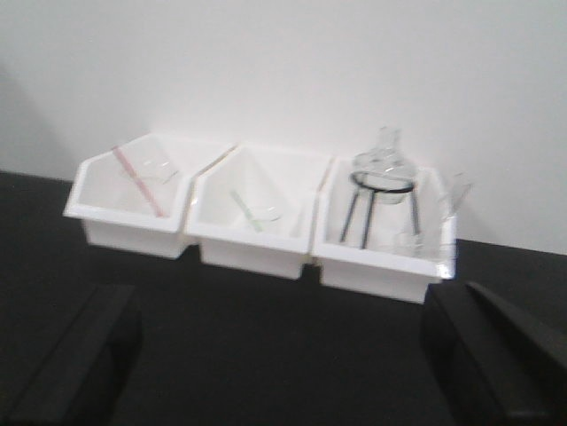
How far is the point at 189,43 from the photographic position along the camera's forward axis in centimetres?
69.4

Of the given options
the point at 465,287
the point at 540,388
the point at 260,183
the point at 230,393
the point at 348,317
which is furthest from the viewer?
the point at 260,183

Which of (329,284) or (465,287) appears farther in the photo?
(329,284)

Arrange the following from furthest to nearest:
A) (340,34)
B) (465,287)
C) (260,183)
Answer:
(260,183) > (340,34) > (465,287)

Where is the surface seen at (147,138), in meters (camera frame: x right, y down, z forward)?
(-0.225, -0.098, 0.729)

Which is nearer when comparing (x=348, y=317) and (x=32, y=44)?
(x=348, y=317)

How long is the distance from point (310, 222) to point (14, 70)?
61.3 centimetres

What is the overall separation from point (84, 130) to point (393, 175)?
0.558m

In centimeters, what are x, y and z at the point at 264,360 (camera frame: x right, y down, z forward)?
(-1.8, 15.5, 41.9)

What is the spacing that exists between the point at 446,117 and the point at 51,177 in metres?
0.704

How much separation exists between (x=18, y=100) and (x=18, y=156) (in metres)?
0.108

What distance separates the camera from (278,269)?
55.2 centimetres

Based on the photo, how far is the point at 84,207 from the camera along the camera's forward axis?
22.18 inches

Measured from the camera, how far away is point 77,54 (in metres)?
0.738

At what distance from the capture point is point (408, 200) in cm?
67.2

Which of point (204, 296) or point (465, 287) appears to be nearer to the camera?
point (465, 287)

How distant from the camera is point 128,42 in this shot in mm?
713

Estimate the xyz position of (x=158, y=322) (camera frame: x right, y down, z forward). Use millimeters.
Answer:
(-130, 130, 460)

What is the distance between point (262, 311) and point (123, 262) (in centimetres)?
20.2

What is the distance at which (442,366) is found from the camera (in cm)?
9.8

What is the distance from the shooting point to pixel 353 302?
518mm

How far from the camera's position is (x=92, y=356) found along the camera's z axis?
0.083 m

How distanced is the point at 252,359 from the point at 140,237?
0.803 feet
